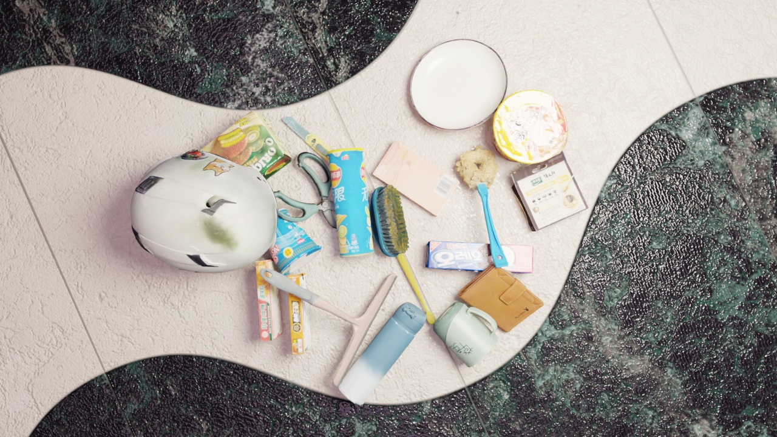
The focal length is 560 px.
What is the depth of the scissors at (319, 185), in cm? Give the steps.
Opposite edges: (304, 151), (304, 220)
Physical size across the view ~ 13.7 cm
Size in the image = 220 - 151 = 69 px
Depth = focal length * physical size / size in the image = 560 * 13.7 / 69 = 111.2 cm
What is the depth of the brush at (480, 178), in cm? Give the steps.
Opposite edges: (462, 153), (507, 265)
Physical size across the view ~ 23.5 cm
Size in the image = sqrt((507 - 462)**2 + (265 - 153)**2) = 121 px
Depth = focal length * physical size / size in the image = 560 * 23.5 / 121 = 108.8 cm
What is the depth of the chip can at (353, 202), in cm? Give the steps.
Opposite edges: (345, 148), (357, 255)
Physical size across the view ~ 21.3 cm
Size in the image = sqrt((357 - 345)**2 + (255 - 148)**2) = 108 px
Depth = focal length * physical size / size in the image = 560 * 21.3 / 108 = 110.4 cm
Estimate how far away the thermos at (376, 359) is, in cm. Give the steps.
Opposite edges: (417, 307), (347, 398)
Physical size across the view ~ 22.8 cm
Size in the image = sqrt((417 - 347)**2 + (398 - 307)**2) = 115 px
Depth = focal length * physical size / size in the image = 560 * 22.8 / 115 = 111.0 cm
